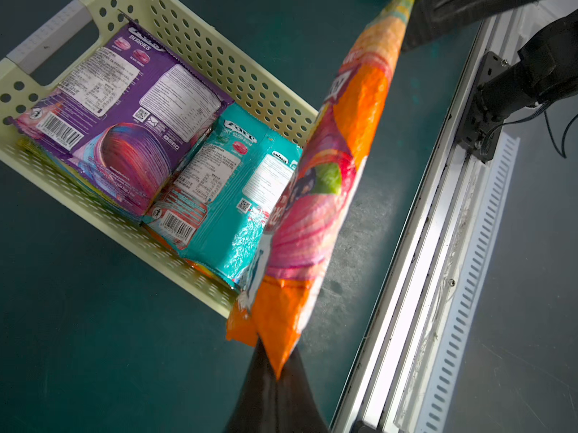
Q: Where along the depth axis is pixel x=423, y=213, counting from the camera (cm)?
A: 36.9 centimetres
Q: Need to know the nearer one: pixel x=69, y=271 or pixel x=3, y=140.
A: pixel x=3, y=140
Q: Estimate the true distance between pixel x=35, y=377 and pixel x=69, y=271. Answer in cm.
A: 9.6 centimetres
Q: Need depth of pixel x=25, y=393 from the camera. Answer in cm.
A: 22.5 centimetres
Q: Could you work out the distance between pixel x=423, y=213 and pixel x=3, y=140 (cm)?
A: 49.0 centimetres
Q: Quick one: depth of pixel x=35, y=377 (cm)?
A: 22.8 centimetres
